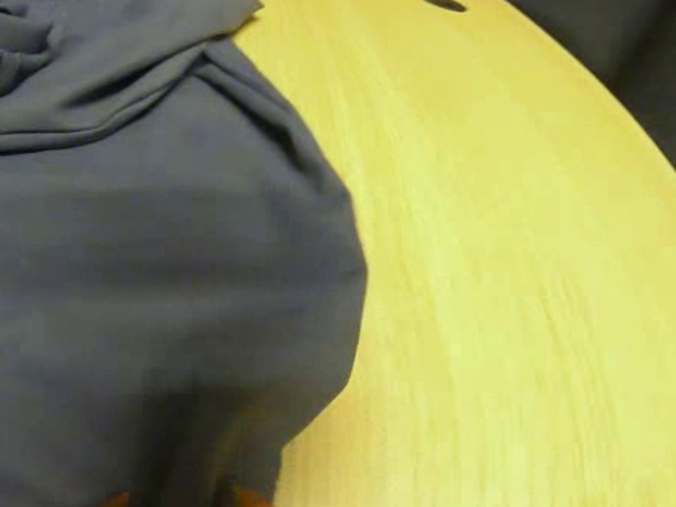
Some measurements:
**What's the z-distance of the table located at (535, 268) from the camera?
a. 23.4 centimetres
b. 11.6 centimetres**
a.

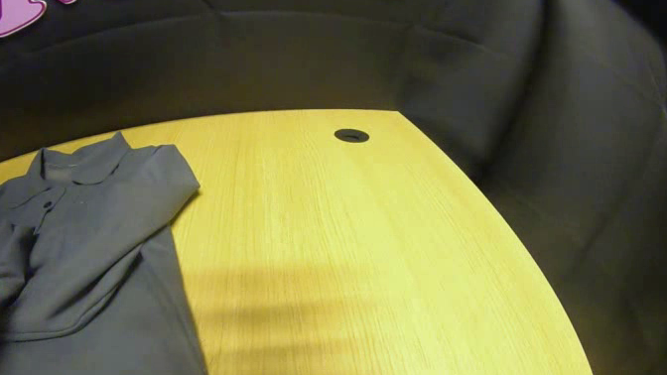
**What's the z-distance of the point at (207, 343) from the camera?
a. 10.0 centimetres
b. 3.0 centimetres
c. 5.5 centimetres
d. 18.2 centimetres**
d.

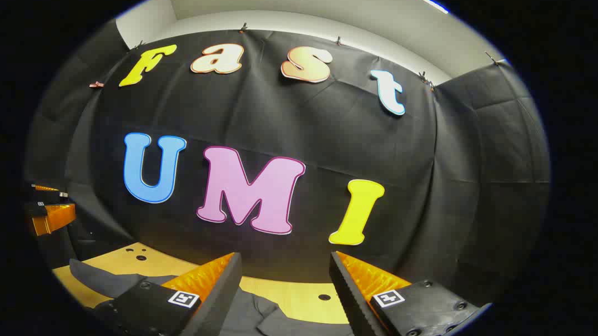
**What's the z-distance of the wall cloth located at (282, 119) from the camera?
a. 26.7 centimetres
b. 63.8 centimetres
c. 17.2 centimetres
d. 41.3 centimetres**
b.

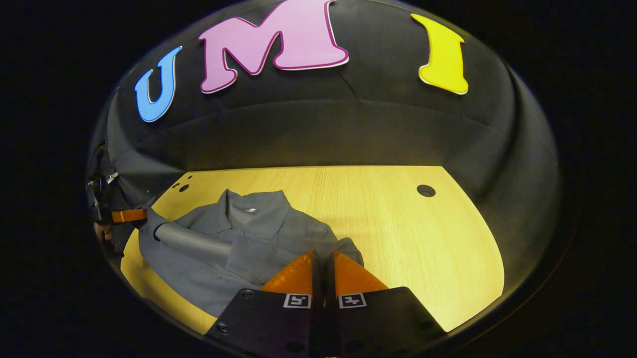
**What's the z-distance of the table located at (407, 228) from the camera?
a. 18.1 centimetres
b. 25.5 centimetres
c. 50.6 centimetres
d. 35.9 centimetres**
b.

